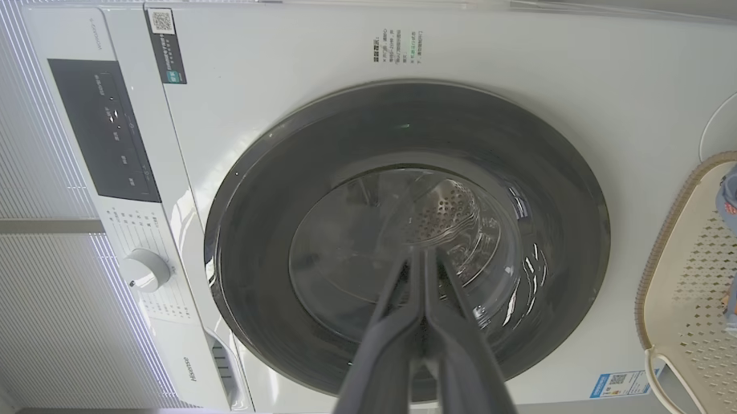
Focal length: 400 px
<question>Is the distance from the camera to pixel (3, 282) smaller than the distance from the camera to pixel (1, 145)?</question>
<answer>no</answer>
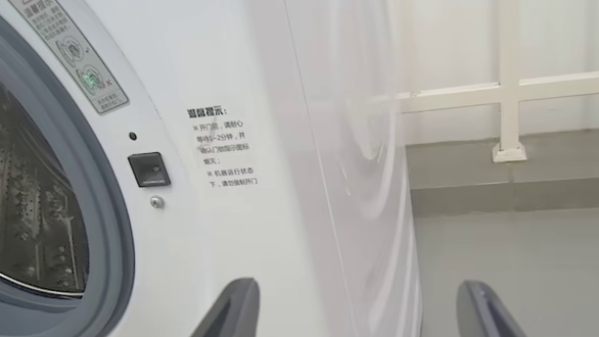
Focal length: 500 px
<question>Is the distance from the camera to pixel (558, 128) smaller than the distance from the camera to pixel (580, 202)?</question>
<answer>no</answer>
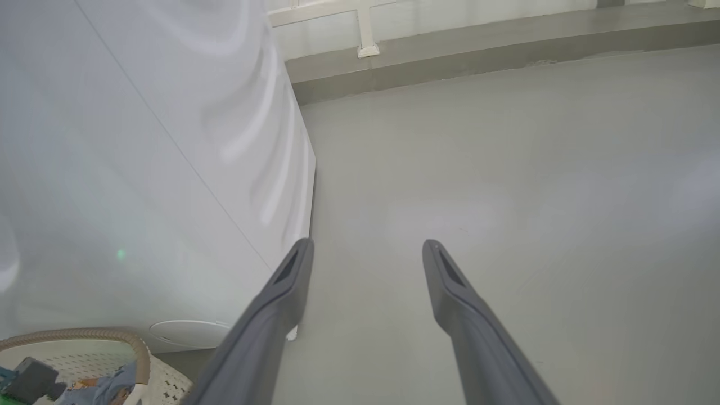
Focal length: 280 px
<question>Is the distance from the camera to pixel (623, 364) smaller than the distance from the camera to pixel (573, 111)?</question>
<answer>yes</answer>
